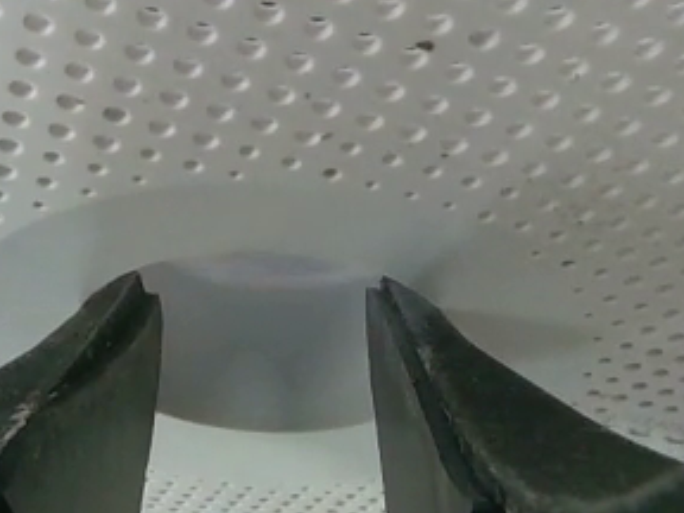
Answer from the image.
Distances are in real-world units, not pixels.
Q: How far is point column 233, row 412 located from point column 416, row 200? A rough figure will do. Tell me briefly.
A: About 5 centimetres apart.
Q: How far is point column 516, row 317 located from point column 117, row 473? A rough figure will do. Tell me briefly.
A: About 6 centimetres apart.
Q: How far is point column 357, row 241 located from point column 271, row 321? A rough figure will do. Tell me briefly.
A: About 2 centimetres apart.
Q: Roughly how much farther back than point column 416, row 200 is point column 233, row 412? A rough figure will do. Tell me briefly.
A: 4 centimetres more distance.
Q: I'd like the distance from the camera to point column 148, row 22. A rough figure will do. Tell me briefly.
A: 9 centimetres, roughly.
